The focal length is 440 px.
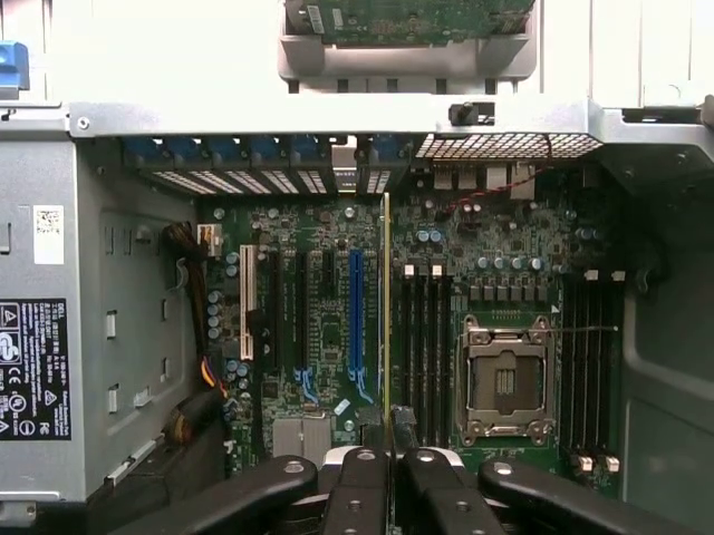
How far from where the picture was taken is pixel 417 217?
337 mm

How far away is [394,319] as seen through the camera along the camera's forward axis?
33.9 centimetres

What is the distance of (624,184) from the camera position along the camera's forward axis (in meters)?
0.285

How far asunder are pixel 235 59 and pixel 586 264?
319mm

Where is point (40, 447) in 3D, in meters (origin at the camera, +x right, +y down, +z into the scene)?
(-0.142, 0.079, 0.196)

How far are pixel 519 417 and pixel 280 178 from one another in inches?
9.85

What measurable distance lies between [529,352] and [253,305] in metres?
0.212

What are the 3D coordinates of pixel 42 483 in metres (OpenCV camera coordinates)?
(-0.142, 0.095, 0.197)

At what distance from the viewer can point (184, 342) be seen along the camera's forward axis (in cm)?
31.7

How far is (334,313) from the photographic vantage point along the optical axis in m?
0.339

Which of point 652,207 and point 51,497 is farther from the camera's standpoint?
point 652,207

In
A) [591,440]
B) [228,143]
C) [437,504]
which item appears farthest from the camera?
[591,440]

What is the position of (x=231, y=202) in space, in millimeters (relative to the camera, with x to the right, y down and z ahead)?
(-95, -54, 337)

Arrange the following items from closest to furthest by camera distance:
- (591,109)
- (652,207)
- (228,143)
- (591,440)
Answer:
1. (591,109)
2. (228,143)
3. (652,207)
4. (591,440)

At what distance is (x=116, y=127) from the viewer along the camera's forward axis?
0.186 meters

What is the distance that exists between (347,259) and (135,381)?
166mm

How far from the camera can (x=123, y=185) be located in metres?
0.230

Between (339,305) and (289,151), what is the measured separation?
0.145 m

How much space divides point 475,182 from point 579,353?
156mm

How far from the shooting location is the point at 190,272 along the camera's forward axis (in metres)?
0.315

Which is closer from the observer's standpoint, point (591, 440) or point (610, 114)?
point (610, 114)

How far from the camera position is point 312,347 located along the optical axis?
0.340 metres
